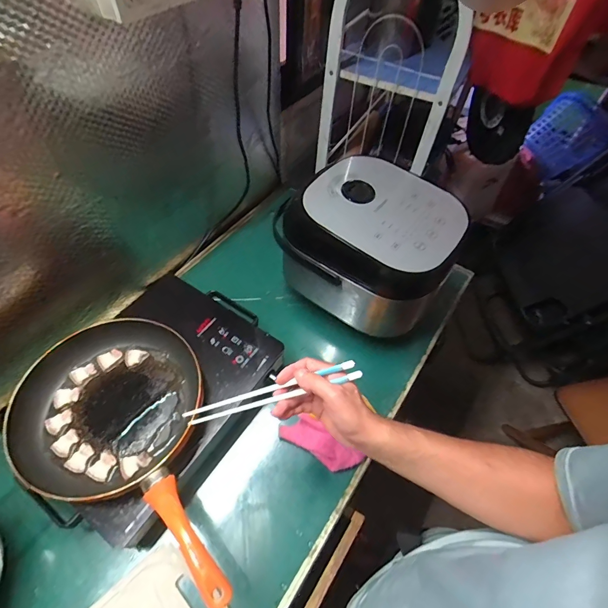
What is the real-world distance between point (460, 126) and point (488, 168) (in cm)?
21.5

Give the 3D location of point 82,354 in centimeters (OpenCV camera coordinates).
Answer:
(-40.3, 9.1, 66.0)

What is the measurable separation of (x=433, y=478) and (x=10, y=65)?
2.326 ft

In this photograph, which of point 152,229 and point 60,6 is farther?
point 152,229

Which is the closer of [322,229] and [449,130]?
[322,229]

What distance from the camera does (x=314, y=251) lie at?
26.23 inches

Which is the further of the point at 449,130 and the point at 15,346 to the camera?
the point at 449,130

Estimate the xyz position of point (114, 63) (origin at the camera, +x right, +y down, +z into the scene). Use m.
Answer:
(-0.288, -0.365, 0.550)

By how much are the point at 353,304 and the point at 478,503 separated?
380mm

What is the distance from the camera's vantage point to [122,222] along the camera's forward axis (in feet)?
2.305

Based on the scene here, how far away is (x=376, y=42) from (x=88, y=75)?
76.4 centimetres

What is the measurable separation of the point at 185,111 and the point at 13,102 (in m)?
0.316

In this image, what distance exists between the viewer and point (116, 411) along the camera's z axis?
23.72 inches

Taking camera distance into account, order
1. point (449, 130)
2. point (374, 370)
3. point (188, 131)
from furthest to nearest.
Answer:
point (449, 130) → point (374, 370) → point (188, 131)

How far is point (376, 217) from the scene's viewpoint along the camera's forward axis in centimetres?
66.6

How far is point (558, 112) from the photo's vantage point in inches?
65.00

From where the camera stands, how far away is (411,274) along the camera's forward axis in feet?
1.916

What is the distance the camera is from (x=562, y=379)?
1.705 metres

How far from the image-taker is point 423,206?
0.680m

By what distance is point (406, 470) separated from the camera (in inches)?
16.82

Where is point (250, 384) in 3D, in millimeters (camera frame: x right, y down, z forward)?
(-95, 144, 646)

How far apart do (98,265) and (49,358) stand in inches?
7.46

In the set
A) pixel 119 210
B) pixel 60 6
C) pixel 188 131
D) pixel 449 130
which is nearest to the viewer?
pixel 60 6
